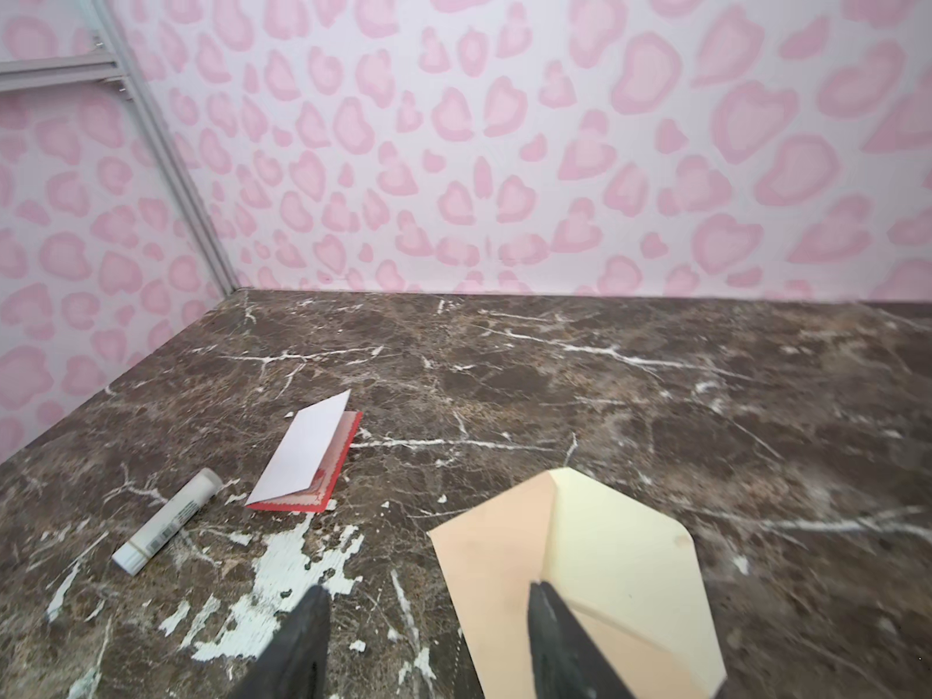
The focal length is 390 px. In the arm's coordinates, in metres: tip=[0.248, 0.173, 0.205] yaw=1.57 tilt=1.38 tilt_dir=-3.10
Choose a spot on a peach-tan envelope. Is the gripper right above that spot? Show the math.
Peach-tan envelope: at (596, 545)
Where the gripper would land: below the picture
Gap right in the picture ~ 0.088 m
Gap up in the picture ~ 0.098 m
Picture right, in the arm's axes = (cos(yaw), sin(yaw)) = (cos(1.57), sin(1.57)) = (0.001, 1.000)
Picture up, in the arm's axes = (-sin(yaw), cos(yaw)) = (-1.000, 0.001)
Move = gap right * picture right + gap up * picture up = 0.088 * (0.001, 1.000) + 0.098 * (-1.000, 0.001) = (-0.098, 0.088) m
New position = tip + move = (0.248, 0.173) + (-0.098, 0.088) = (0.150, 0.261) m
Length of the move = sqrt((-0.098)**2 + 0.088**2) = 0.132 m
Lined up (within 0.02 m)? 0.132 >= 0.02, so no
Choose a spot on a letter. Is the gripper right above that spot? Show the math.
Letter: at (306, 450)
Where the gripper would land: below the picture
Gap right in the picture ~ -0.156 m
Gap up in the picture ~ 0.207 m
Picture right, in the arm's axes = (cos(yaw), sin(yaw)) = (cos(1.57), sin(1.57)) = (0.001, 1.000)
Picture up, in the arm's axes = (-sin(yaw), cos(yaw)) = (-1.000, 0.001)
Move = gap right * picture right + gap up * picture up = -0.156 * (0.001, 1.000) + 0.207 * (-1.000, 0.001) = (-0.207, -0.156) m
New position = tip + move = (0.248, 0.173) + (-0.207, -0.156) = (0.041, 0.017) m
Length of the move = sqrt((-0.207)**2 + (-0.156)**2) = 0.259 m
Lined up (within 0.02 m)? 0.259 >= 0.02, so no
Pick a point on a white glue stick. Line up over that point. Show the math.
White glue stick: at (169, 520)
Where the gripper would land: below the picture
Gap right in the picture ~ -0.279 m
Gap up in the picture ~ 0.154 m
Picture right, in the arm's axes = (cos(yaw), sin(yaw)) = (cos(1.57), sin(1.57)) = (0.001, 1.000)
Picture up, in the arm's axes = (-sin(yaw), cos(yaw)) = (-1.000, 0.001)
Move = gap right * picture right + gap up * picture up = -0.279 * (0.001, 1.000) + 0.154 * (-1.000, 0.001) = (-0.154, -0.279) m
New position = tip + move = (0.248, 0.173) + (-0.154, -0.279) = (0.094, -0.106) m
Length of the move = sqrt((-0.154)**2 + (-0.279)**2) = 0.319 m
Lined up already (within 0.02 m)? 0.319 >= 0.02, so no
